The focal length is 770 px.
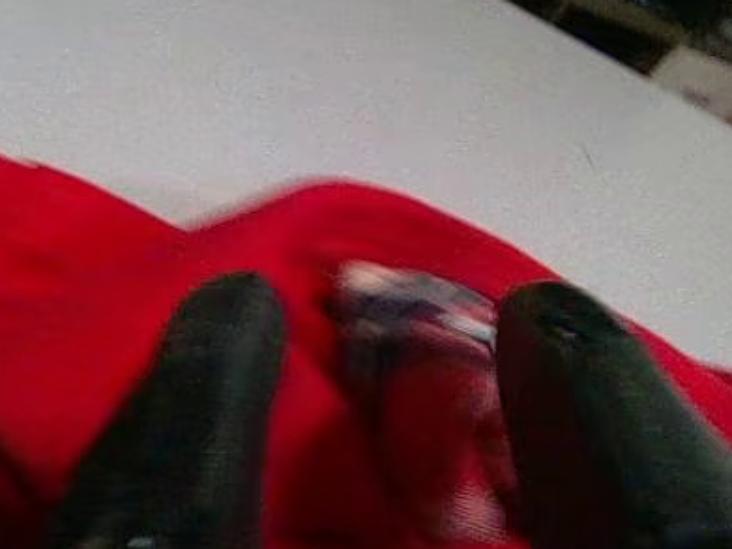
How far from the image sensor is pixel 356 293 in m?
0.17

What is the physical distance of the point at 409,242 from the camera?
218 millimetres

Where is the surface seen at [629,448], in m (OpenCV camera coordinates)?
(0.022, 0.015, 0.066)

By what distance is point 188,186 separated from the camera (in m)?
0.25

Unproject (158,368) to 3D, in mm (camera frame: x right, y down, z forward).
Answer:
(-20, 9, 73)

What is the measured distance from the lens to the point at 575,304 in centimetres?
8.8

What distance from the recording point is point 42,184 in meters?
0.18

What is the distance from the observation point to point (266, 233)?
18.2cm

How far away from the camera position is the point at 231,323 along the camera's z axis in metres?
0.08

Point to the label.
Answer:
(405, 304)

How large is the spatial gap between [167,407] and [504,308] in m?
0.05

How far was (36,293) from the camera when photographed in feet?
0.51
